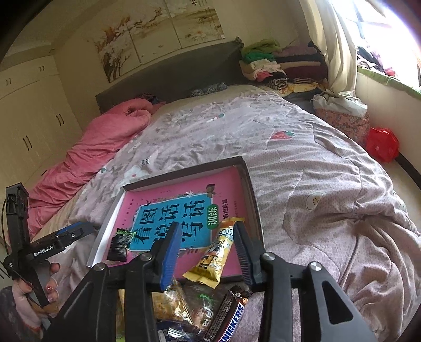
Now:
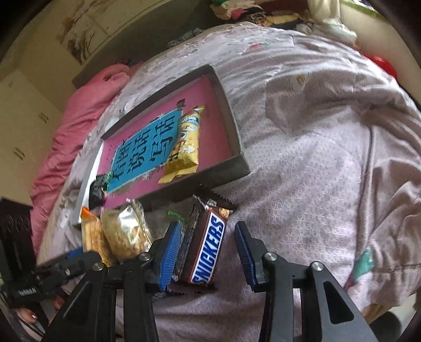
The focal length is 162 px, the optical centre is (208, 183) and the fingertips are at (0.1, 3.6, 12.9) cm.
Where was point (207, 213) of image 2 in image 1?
[237, 302]
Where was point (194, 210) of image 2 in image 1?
[226, 299]
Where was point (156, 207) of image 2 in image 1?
[188, 284]
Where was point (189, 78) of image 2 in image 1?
[220, 164]
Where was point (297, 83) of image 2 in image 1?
[312, 203]
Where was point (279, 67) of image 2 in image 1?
[300, 174]
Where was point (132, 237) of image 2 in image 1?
[174, 308]
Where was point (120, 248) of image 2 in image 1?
[159, 312]
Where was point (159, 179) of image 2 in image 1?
[186, 269]
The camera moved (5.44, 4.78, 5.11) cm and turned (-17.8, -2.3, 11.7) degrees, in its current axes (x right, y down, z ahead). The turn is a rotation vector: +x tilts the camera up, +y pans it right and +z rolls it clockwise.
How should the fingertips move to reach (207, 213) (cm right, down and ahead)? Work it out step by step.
Same point in image 1: (237, 302)
Lens distortion: too large to triangulate
Estimated depth ~ 10.7 cm
Right of the camera = (x - centre x) * depth / focal length = (207 - 208) * 10.7 / 162 = -0.1 cm
Down from the camera = (y - centre y) * depth / focal length = (213 - 183) * 10.7 / 162 = 2.0 cm
Offset = (right, down, depth) - fingertips = (-0.1, 2.0, 10.7) - (0.1, 3.6, 12.9) = (-0.2, -1.6, -2.2) cm
If I closed now, would that point be between the fingertips? no
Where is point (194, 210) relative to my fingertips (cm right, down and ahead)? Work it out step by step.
Same point in image 1: (226, 299)
Lens distortion: too large to triangulate
Estimated depth ~ 11.6 cm
Right of the camera = (x - centre x) * depth / focal length = (194 - 208) * 11.6 / 162 = -1.0 cm
Down from the camera = (y - centre y) * depth / focal length = (210 - 183) * 11.6 / 162 = 1.9 cm
Offset = (right, down, depth) - fingertips = (-1.0, 1.9, 11.6) - (0.1, 3.6, 12.9) = (-1.1, -1.7, -1.3) cm
If I closed now, would that point be between the fingertips? no
